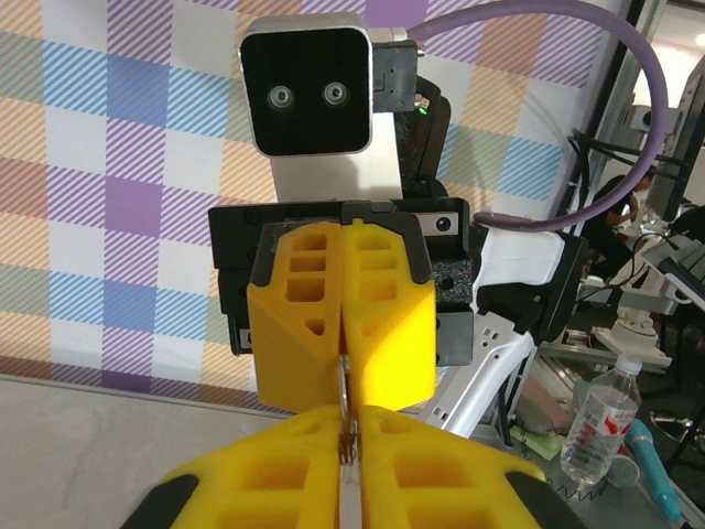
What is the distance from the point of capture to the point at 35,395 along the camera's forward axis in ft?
2.20

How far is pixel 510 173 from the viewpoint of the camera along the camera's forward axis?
2.272 ft

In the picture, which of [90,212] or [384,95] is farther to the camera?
[90,212]

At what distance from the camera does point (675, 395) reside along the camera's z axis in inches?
89.77

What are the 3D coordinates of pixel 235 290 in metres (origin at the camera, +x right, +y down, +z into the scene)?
(-0.044, 0.010, 0.170)

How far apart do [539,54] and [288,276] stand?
2.233 ft

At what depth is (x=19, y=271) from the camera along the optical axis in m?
0.72

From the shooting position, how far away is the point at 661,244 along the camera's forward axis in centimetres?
61.1

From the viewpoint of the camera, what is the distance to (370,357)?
0.09m

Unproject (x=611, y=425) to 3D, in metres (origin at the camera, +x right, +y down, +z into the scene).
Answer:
(0.410, 0.247, 0.661)

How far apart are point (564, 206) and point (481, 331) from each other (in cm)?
33.3

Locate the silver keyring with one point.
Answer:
[343,385]

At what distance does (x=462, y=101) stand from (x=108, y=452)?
28.27 inches

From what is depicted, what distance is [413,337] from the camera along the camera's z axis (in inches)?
4.18

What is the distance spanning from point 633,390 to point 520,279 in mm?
413

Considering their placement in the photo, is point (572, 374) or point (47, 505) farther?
point (572, 374)

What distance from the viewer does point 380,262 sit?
0.12 metres

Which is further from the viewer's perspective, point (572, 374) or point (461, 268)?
point (572, 374)
